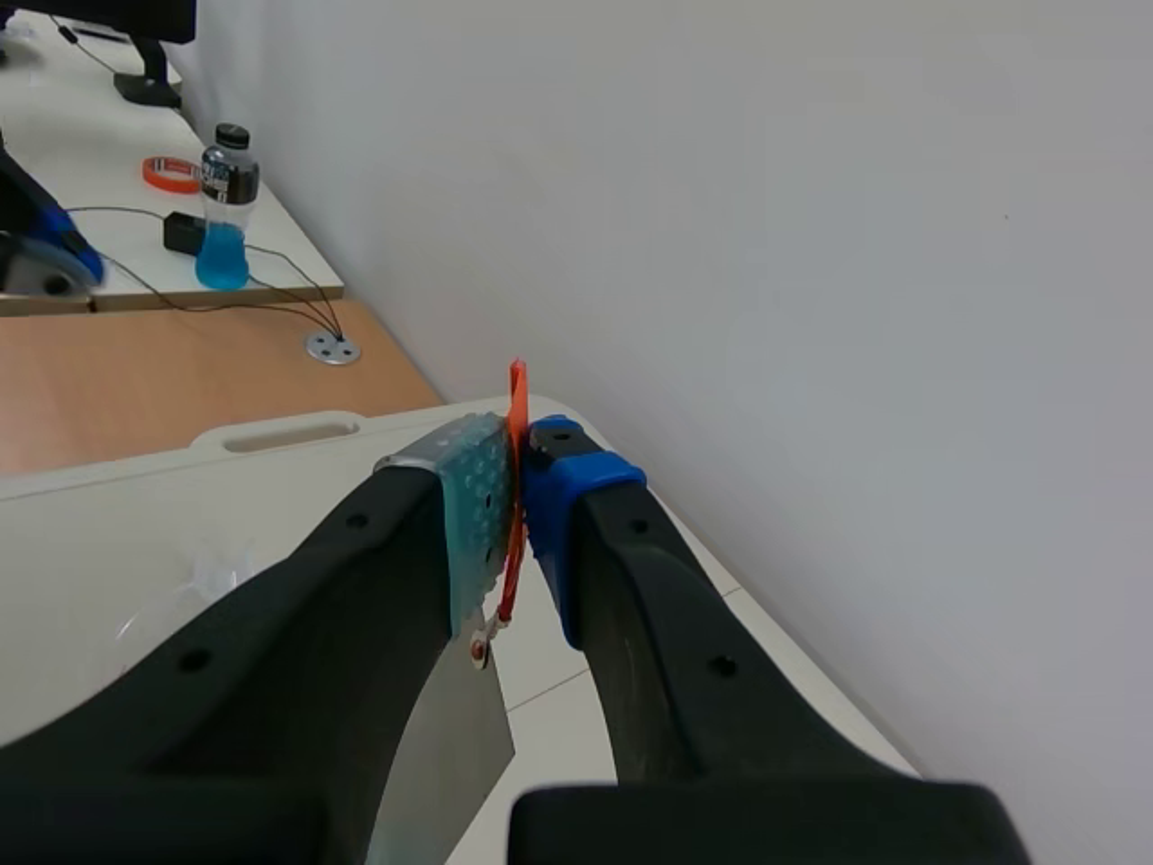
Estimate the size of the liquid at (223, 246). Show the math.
True size ≈ 9.1 cm
Endpoints: (223, 224), (223, 289)
Apparent size = 289 − 224 = 65 px
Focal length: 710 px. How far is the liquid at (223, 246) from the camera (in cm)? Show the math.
Depth = focal length × true size ÷ apparent size = 710 × 9.1 ÷ 65 = 99.4 cm
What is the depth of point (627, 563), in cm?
8.2
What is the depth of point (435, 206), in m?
0.942
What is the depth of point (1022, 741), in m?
0.534
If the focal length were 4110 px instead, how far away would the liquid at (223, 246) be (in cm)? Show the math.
Depth = focal length × true size ÷ apparent size = 4110 × 9.1 ÷ 65 = 575.4 cm
